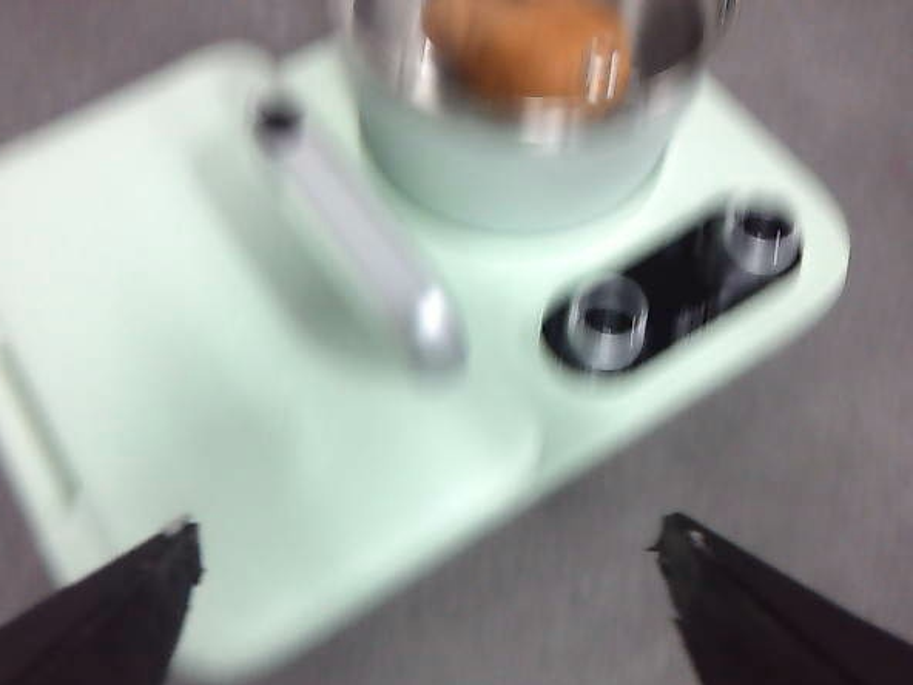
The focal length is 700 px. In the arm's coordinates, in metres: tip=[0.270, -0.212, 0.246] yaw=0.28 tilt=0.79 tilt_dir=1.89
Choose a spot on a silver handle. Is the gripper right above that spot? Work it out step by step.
Silver handle: pixel (404, 289)
Going straight down, the gripper lands at: (458, 633)
Offset right in the picture ≈ -0.013 m
Offset up in the picture ≈ 0.103 m
Picture right, in the arm's axes = (cos(yaw), sin(yaw)) = (cos(0.28), sin(0.28)) = (0.961, 0.276)
Picture up, in the arm's axes = (-sin(yaw), cos(yaw)) = (-0.276, 0.961)
Move = offset right · picture right + offset up · picture up = -0.013 · (0.961, 0.276) + 0.103 · (-0.276, 0.961) = (-0.041, 0.095) m
New position = tip + move = (0.270, -0.212) + (-0.041, 0.095) = (0.229, -0.117) m
Distance to move = √((-0.041)² + 0.095²) = 0.103 m
Lined up (within 0.02 m)? 0.103 ≥ 0.02, so no
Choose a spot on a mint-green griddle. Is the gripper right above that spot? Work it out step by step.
Mint-green griddle: pixel (167, 354)
Going straight down, the gripper lands at: (458, 633)
Offset right in the picture ≈ -0.112 m
Offset up in the picture ≈ 0.100 m
Picture right, in the arm's axes = (cos(yaw), sin(yaw)) = (cos(0.28), sin(0.28)) = (0.961, 0.276)
Picture up, in the arm's axes = (-sin(yaw), cos(yaw)) = (-0.276, 0.961)
Move = offset right · picture right + offset up · picture up = -0.112 · (0.961, 0.276) + 0.100 · (-0.276, 0.961) = (-0.135, 0.065) m
New position = tip + move = (0.270, -0.212) + (-0.135, 0.065) = (0.135, -0.147) m
Distance to move = √((-0.135)² + 0.065²) = 0.150 m
Lined up (within 0.02 m)? 0.150 ≥ 0.02, so no
